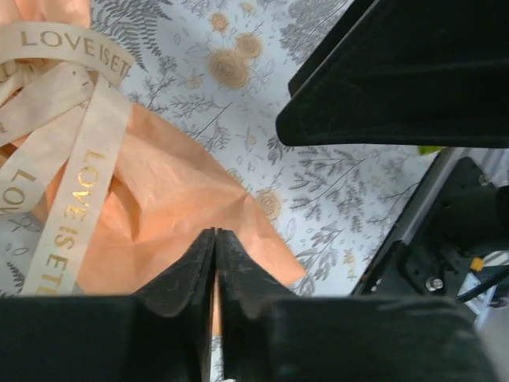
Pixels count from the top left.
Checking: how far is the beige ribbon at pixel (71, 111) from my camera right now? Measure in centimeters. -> about 19.6 cm
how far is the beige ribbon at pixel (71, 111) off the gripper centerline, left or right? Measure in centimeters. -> left 8.4 cm
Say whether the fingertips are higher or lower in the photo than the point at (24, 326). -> higher
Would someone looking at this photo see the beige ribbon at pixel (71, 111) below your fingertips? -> no
